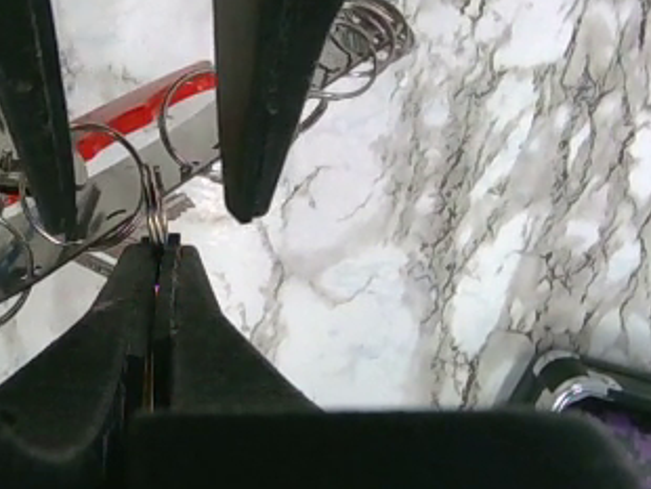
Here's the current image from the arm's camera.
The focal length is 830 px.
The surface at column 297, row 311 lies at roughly 39.0 cm from the camera.
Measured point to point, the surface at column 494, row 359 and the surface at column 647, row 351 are 7.3 cm apart.
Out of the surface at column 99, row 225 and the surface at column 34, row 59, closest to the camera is the surface at column 34, row 59.
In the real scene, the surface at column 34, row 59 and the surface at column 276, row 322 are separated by 30.5 cm, point to point.
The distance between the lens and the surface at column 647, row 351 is 42.6 cm.
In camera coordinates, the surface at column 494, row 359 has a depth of 41.7 cm.
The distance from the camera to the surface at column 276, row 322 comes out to 39.1 cm.
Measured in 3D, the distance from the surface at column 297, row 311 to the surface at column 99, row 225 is 24.9 cm.
